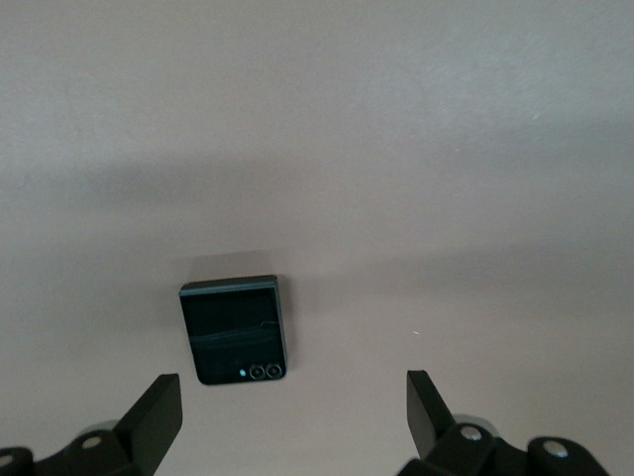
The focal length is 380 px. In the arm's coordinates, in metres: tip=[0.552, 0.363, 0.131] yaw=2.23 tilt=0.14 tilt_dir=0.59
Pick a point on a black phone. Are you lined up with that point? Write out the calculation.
Black phone: at (234, 326)
Where the gripper would land: (304, 274)
Error right in the image ≈ -0.053 m
Error up in the image ≈ -0.034 m
Image right, in the arm's axes = (cos(yaw), sin(yaw)) = (cos(2.23), sin(2.23)) = (-0.612, 0.790)
Image up, in the arm's axes = (-sin(yaw), cos(yaw)) = (-0.790, -0.612)
Move = error right · image right + error up · image up = -0.053 · (-0.612, 0.790) + (-0.034) · (-0.790, -0.612) = (0.059, -0.021) m
Goal = tip + move = (0.552, 0.363) + (0.059, -0.021) = (0.611, 0.342) m
Length of the move = √(0.059² + (-0.021)²) = 0.063 m
Lined up (within 0.02 m)? 0.063 ≥ 0.02, so no
